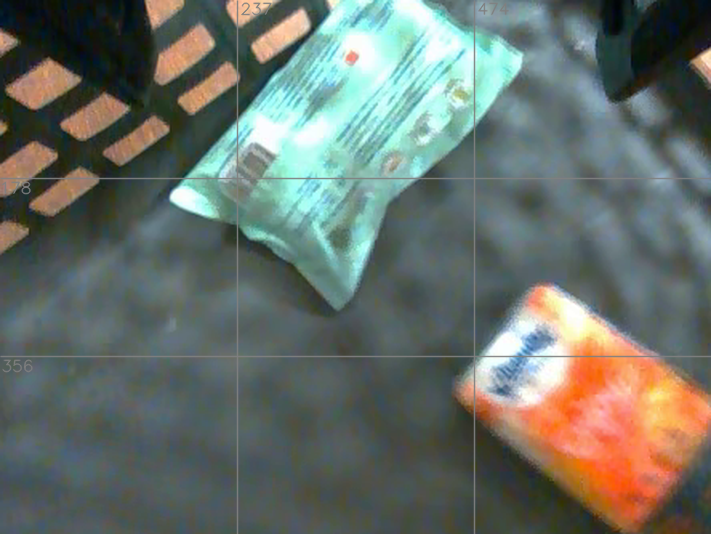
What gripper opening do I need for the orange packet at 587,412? around 0.076 m
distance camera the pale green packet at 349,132 around 0.200 m
